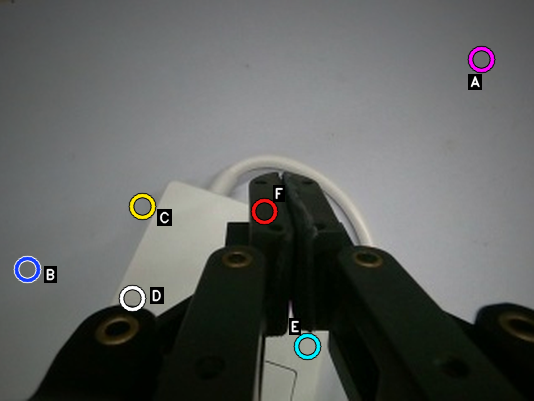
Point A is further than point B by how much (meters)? 0.121 metres.
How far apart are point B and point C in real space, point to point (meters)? 0.059 metres.
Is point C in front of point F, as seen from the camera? Nope.
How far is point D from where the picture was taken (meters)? 0.141 metres.
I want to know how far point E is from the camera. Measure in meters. 0.143 metres.
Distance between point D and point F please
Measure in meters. 0.083 metres.
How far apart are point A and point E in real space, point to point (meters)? 0.265 metres.
